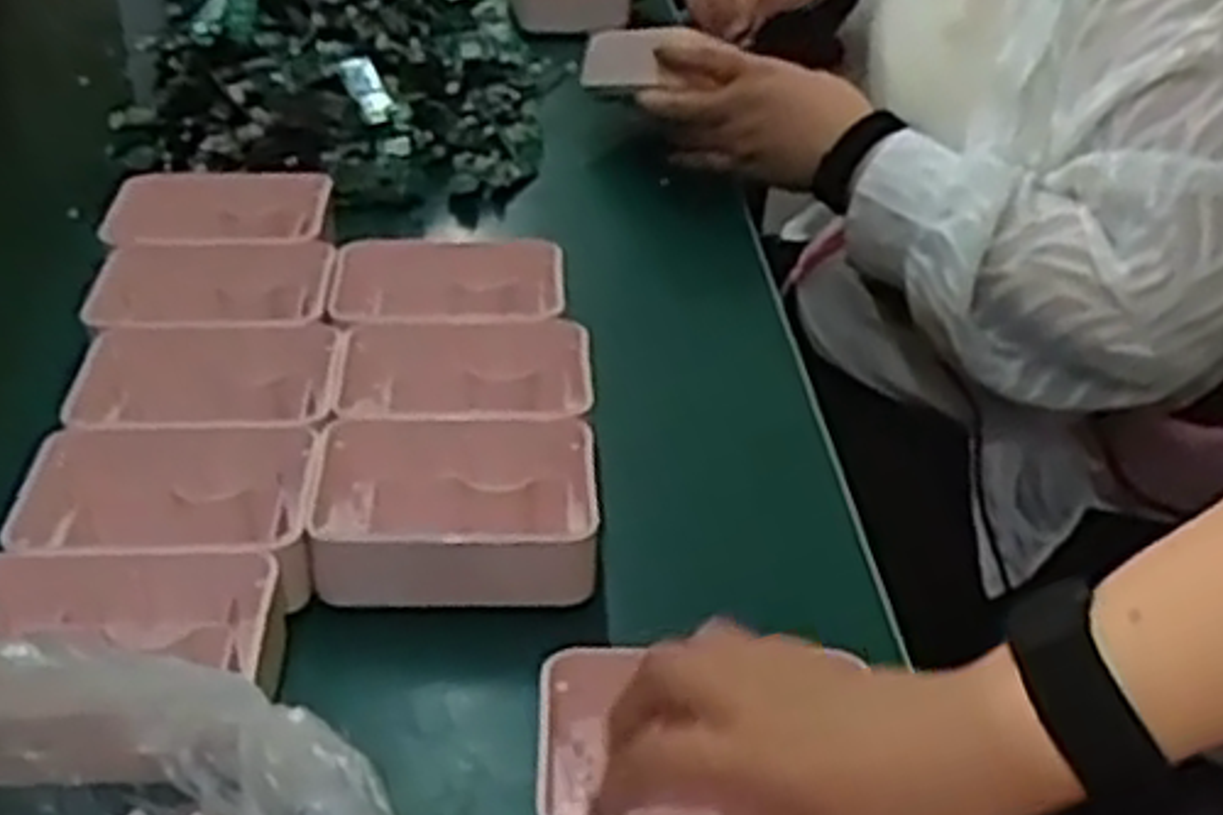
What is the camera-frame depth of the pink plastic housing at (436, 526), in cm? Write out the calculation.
Opposite edges: (310, 513), (600, 513)
Actual size across the line of sight ≈ 13.4 cm
Apparent size = 600 - 310 = 290 px
Focal length ≈ 1460 px
Distance = focal length × actual size / apparent size = 1460 × 13.4 / 290 = 67.5 cm
